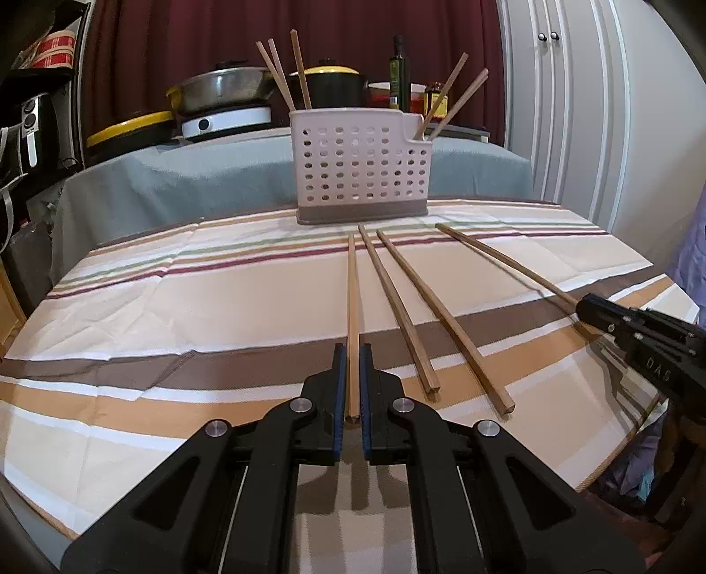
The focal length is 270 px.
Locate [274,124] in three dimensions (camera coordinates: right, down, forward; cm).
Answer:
(-22.6, -45.8, 65.6)

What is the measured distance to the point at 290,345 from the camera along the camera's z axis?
0.549 feet

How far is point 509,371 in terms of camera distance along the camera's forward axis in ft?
0.466

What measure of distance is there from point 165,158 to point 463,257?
0.628m

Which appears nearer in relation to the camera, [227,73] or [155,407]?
[155,407]

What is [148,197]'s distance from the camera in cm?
45.3

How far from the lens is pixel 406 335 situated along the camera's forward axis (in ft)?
0.552

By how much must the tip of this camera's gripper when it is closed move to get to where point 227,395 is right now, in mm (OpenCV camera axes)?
(-71, 27, 1)

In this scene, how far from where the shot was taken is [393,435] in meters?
0.066

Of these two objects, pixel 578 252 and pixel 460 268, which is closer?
pixel 460 268

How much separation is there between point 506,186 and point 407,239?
504 mm

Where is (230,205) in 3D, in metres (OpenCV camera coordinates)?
(-0.255, -0.166, 0.508)

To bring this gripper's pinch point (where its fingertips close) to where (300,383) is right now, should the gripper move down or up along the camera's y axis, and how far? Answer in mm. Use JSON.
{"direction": "down", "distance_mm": 20}

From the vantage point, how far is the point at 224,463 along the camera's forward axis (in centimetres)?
5.1

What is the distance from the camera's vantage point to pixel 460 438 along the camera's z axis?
0.206 feet

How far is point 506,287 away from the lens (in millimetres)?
220

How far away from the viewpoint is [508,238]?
31.4cm

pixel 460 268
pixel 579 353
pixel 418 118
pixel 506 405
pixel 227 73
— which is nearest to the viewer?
pixel 506 405

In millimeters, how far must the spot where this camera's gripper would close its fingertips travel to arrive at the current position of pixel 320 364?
33

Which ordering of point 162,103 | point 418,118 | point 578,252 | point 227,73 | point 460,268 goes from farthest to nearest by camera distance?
point 162,103 > point 227,73 > point 418,118 > point 578,252 > point 460,268

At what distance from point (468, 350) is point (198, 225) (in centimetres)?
40.8

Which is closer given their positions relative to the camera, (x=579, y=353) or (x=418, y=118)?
(x=579, y=353)

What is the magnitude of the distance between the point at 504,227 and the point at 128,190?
751mm

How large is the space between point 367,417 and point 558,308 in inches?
8.32

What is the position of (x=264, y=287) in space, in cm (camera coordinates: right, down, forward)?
(-7.6, 0.2, 22.5)

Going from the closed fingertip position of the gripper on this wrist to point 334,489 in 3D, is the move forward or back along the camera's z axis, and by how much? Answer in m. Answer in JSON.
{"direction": "back", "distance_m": 0.038}

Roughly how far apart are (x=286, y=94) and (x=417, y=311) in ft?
0.933
